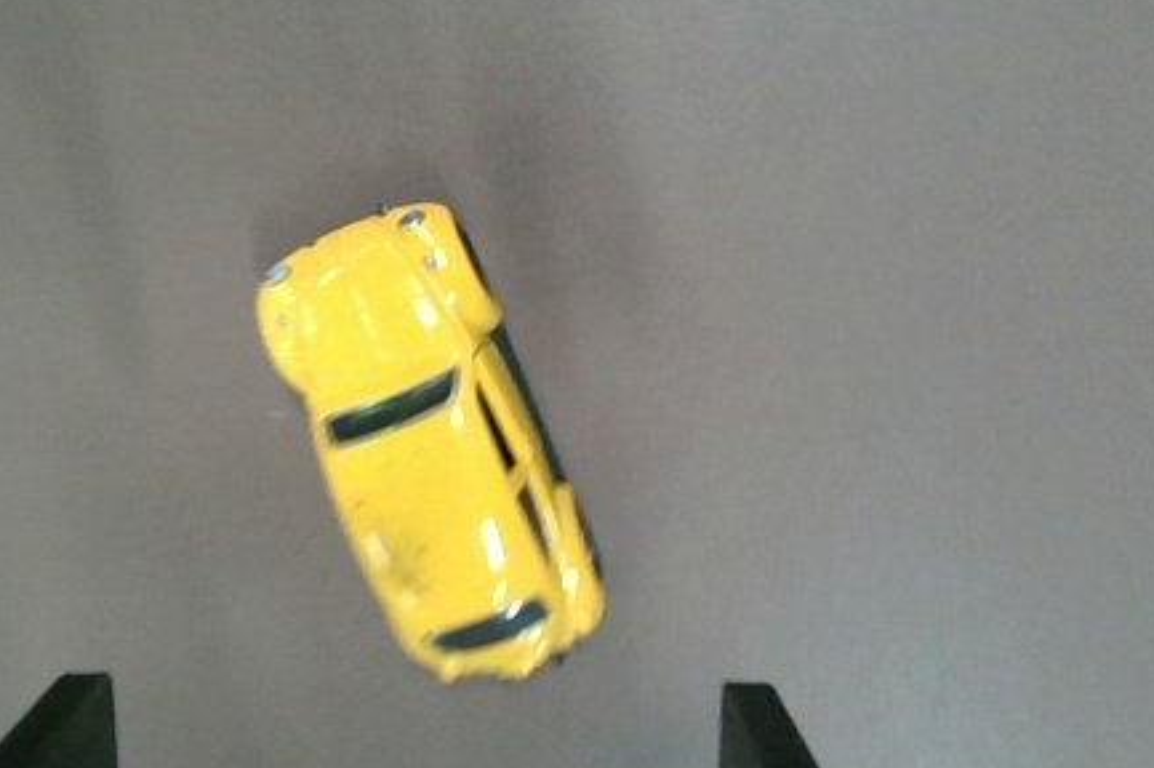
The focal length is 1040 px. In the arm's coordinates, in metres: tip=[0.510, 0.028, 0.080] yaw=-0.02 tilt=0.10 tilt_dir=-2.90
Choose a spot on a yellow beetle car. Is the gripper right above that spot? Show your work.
Yellow beetle car: at (430, 478)
Where the gripper would land: (458, 599)
Error right in the image ≈ -0.005 m
Error up in the image ≈ 0.025 m
Image right, in the arm's axes = (cos(yaw), sin(yaw)) = (cos(-0.02), sin(-0.02)) = (1.000, -0.020)
Image up, in the arm's axes = (-sin(yaw), cos(yaw)) = (0.020, 1.000)
Move = error right × image right + error up × image up = -0.005 × (1.000, -0.020) + 0.025 × (0.020, 1.000) = (-0.005, 0.025) m
New position = tip + move = (0.510, 0.028) + (-0.005, 0.025) = (0.505, 0.053) m
Distance to move = √((-0.005)² + 0.025²) = 0.025 m
Lined up (within 0.02 m)? 0.025 ≥ 0.02, so no
